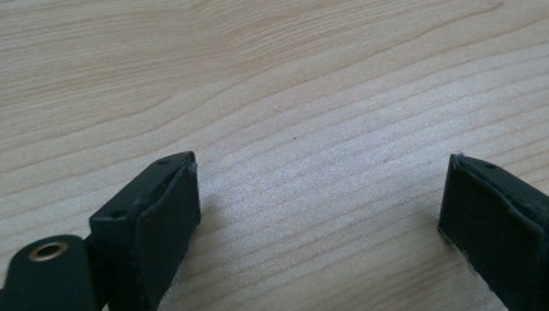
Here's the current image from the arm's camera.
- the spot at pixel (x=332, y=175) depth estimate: 0.12 m
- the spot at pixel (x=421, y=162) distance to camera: 0.12 m
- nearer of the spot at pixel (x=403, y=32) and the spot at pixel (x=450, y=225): the spot at pixel (x=450, y=225)
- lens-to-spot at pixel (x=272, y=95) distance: 0.13 m
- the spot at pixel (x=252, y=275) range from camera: 0.10 m
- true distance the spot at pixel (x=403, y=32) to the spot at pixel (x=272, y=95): 0.07 m
